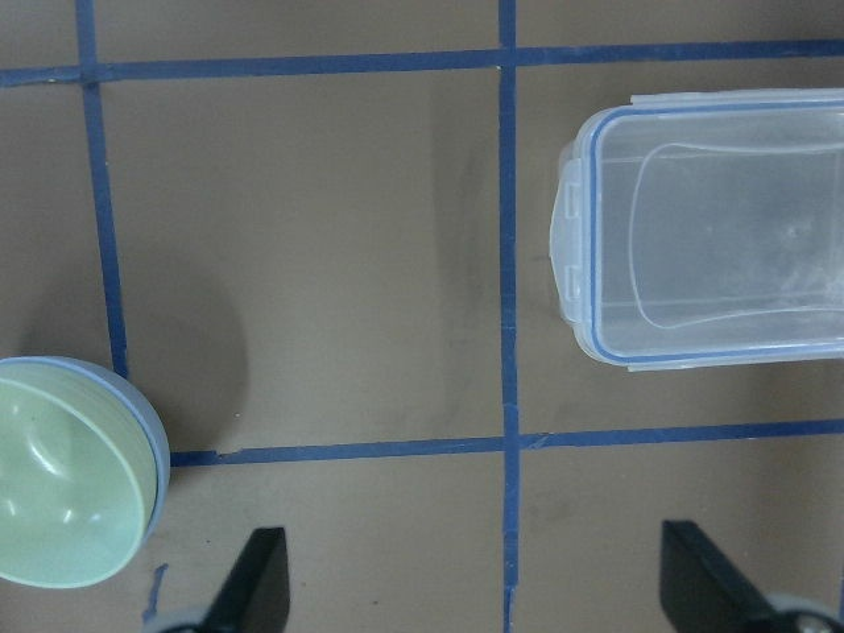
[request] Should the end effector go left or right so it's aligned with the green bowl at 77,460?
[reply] left
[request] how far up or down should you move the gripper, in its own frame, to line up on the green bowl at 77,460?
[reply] 5.9 cm down
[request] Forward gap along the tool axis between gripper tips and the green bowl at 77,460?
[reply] 22.3 cm
